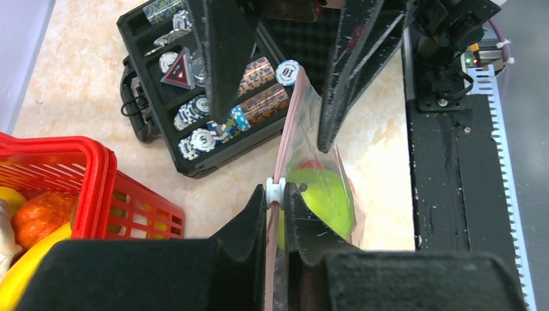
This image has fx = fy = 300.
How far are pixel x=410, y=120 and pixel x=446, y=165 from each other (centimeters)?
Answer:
About 8.3 cm
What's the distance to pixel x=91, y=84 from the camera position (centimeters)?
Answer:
About 56.9 cm
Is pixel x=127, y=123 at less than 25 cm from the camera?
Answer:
No
